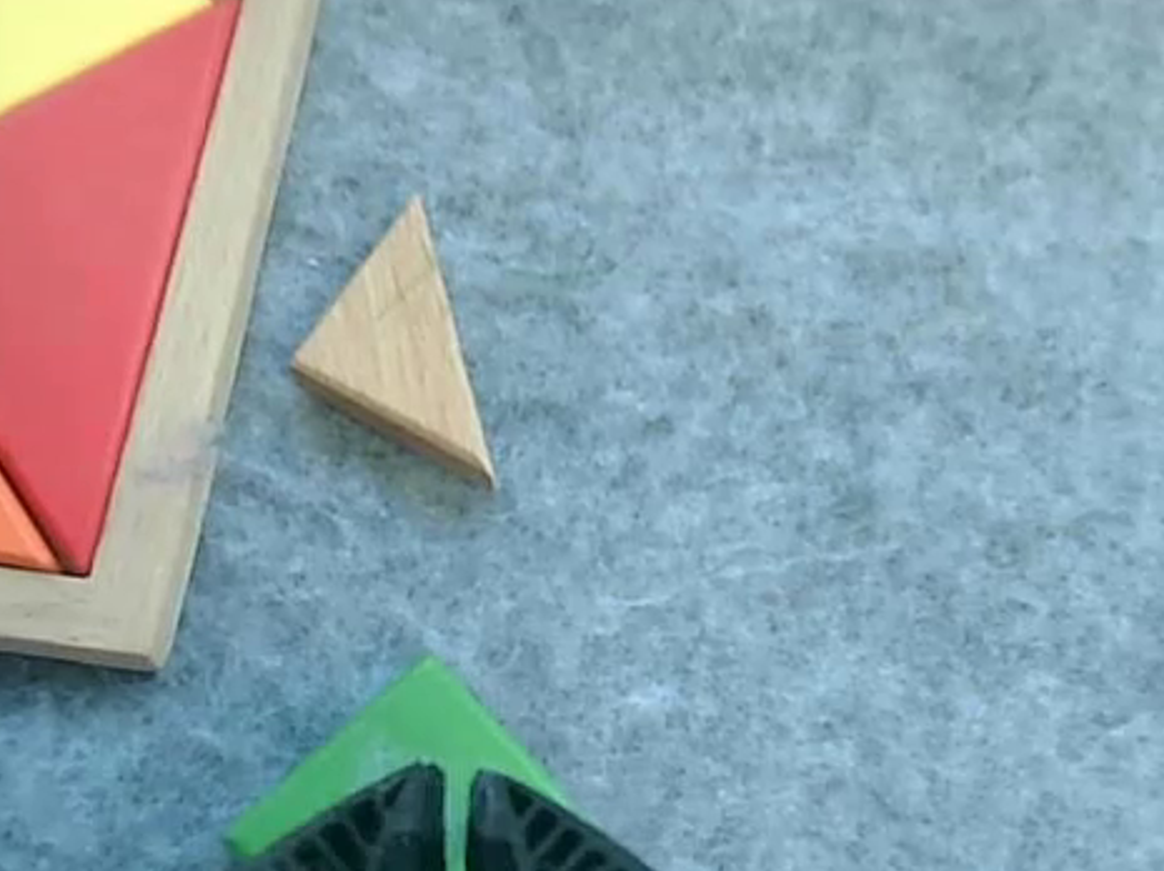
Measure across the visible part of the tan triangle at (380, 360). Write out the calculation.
Actual span ≈ 2.3 cm
Opposite edges: (302, 381), (457, 340)
Apparent span = √((457 - 302)² + (381 - 340)²) = 160 px
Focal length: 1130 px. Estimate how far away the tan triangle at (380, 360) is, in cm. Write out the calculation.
Depth = focal length × actual span / apparent span = 1130 × 2.3 / 160 = 16.2 cm
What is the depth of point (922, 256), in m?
0.182
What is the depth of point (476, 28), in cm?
19.0
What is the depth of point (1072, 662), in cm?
16.3
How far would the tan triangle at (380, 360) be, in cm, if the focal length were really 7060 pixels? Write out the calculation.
Depth = focal length × actual span / apparent span = 7060 × 2.3 / 160 = 101.5 cm
